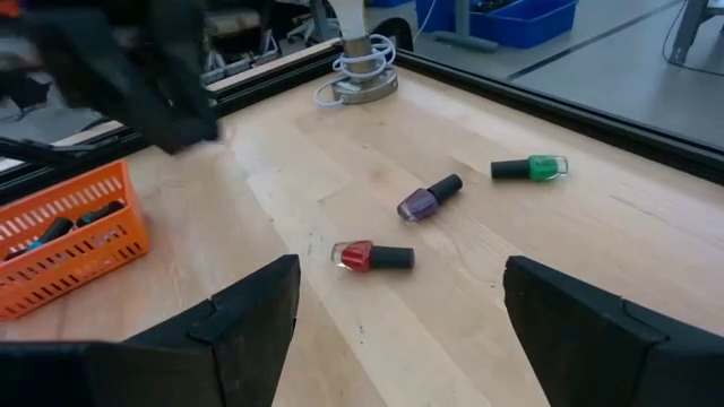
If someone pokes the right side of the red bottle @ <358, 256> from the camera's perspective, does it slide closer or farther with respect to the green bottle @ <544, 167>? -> farther
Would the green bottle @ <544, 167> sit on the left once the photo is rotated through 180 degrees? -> yes
